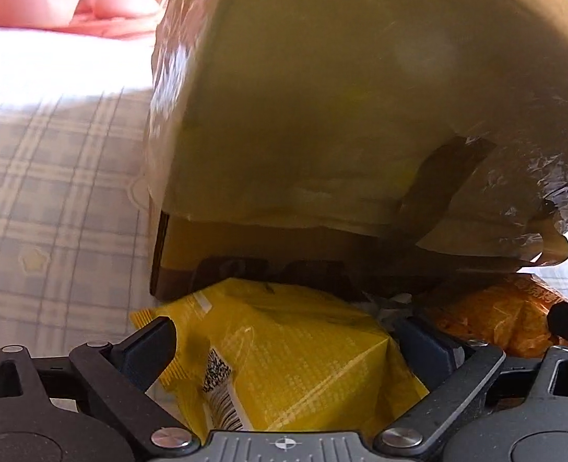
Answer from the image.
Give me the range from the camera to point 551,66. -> Approx. 10.8 cm
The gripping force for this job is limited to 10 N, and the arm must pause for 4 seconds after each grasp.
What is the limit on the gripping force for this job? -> 10 N
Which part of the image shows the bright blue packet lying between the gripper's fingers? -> The packet between the gripper's fingers is yellow, not blue.
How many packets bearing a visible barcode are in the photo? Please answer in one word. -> One
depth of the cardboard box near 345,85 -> Approx. 11.1 cm
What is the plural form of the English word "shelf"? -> The plural form of "shelf" is "shelves".
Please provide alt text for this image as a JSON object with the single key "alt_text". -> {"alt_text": "A robotic gripper near a crinkled wrapped packet, with a large brown box behind it on a patterned cloth."}
